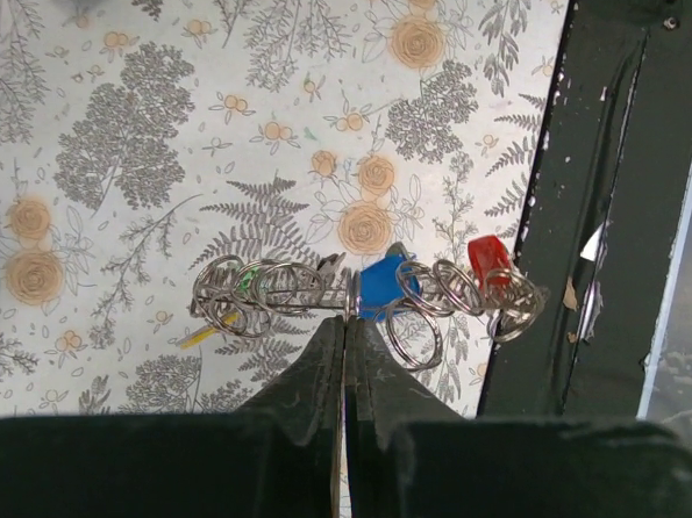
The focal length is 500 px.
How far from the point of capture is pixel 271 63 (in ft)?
1.220

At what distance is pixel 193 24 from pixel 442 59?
186 mm

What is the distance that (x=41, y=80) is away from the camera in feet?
1.189

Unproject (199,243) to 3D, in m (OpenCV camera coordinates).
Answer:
(-0.106, -0.011, 0.365)

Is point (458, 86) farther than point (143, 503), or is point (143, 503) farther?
point (458, 86)

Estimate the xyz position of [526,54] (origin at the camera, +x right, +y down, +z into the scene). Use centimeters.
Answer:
(13.9, -15.8, 38.3)

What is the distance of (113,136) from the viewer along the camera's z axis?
0.364m

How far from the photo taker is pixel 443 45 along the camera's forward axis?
1.245 feet

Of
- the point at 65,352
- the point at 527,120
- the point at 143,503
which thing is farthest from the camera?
the point at 527,120

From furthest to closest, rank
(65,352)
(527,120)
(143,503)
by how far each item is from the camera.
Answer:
(527,120) > (65,352) > (143,503)

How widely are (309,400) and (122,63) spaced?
36.2 centimetres

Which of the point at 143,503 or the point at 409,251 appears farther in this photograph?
the point at 409,251

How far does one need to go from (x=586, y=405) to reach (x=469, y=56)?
0.282 meters

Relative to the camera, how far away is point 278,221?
14.50 inches

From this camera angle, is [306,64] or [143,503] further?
[306,64]

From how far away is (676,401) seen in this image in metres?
0.377

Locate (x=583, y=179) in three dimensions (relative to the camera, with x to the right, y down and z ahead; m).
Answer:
(0.183, -0.061, 0.380)

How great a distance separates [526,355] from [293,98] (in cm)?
26.0

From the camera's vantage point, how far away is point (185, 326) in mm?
362

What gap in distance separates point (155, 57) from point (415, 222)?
22.5cm

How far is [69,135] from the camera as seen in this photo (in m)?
0.362

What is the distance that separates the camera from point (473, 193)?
377 millimetres

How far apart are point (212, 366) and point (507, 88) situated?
0.997 ft
